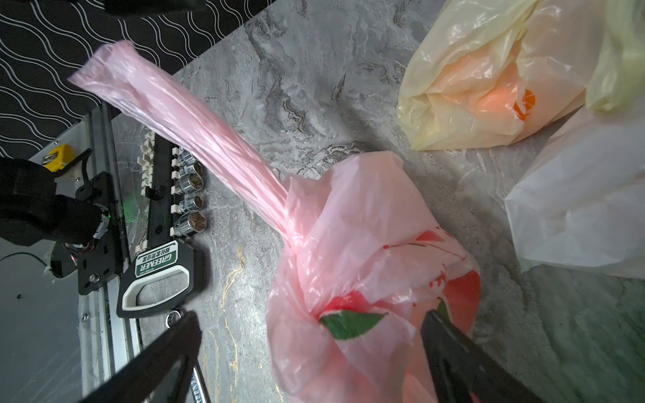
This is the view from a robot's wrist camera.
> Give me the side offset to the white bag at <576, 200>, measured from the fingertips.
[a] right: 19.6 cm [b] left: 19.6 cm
[a]
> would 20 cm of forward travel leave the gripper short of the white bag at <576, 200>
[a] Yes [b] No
[b]
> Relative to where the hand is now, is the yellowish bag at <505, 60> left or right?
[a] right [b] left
[a]
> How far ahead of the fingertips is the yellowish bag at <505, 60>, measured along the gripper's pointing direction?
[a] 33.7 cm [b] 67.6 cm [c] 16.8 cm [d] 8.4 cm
[c]
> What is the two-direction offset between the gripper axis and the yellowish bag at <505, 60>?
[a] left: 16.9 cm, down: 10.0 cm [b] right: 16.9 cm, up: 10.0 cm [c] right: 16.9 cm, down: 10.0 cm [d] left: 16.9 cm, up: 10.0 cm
[b]
